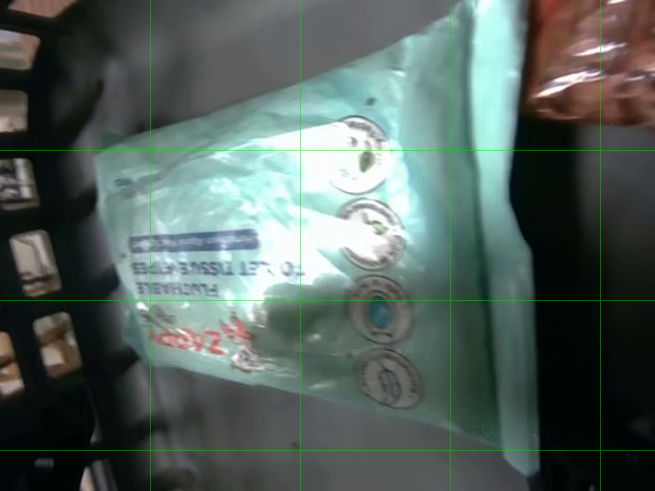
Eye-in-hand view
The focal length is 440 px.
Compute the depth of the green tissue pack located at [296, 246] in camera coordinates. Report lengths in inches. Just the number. 3.8
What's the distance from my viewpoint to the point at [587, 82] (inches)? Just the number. 2.8
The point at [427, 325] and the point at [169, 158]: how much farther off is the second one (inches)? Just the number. 1.1
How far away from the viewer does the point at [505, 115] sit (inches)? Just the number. 2.9
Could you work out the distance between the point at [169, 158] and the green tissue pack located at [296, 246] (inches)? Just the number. 1.8
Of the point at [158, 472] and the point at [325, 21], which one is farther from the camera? point at [158, 472]
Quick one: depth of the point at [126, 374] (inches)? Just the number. 7.5
